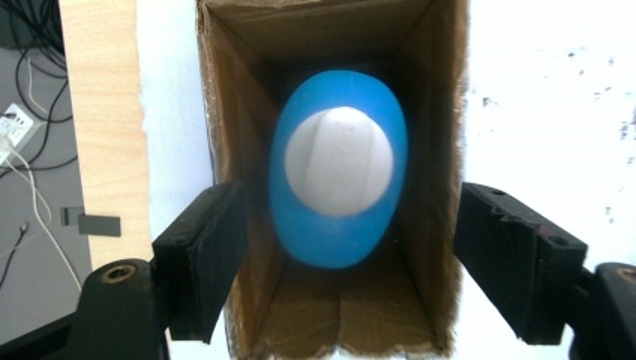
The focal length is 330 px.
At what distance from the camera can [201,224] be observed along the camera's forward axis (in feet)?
0.24

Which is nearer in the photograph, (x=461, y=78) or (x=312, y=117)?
(x=312, y=117)

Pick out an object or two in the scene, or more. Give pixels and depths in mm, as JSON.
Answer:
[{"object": "bottle", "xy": [308, 225], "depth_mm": 126}, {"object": "white cap", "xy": [339, 161], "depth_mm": 92}]

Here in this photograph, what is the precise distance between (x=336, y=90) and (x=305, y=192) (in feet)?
0.15

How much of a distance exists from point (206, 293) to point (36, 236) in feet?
4.52

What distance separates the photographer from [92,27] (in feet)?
1.01

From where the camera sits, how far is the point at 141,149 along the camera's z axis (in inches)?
12.67

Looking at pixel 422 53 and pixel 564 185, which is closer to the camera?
pixel 422 53

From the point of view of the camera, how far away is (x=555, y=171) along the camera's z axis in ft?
0.92

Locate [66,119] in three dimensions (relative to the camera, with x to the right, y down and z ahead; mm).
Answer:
(-793, -193, 1017)

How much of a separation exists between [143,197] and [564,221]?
15.66 inches

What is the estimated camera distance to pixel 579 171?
278 mm

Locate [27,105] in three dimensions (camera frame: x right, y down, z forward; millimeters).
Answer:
(-917, -236, 1019)

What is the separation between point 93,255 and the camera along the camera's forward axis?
344 mm

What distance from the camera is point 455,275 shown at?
0.13 meters

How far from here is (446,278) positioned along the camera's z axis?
13.5 cm

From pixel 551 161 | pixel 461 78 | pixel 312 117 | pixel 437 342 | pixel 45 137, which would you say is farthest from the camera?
pixel 45 137

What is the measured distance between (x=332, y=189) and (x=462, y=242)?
0.04 metres
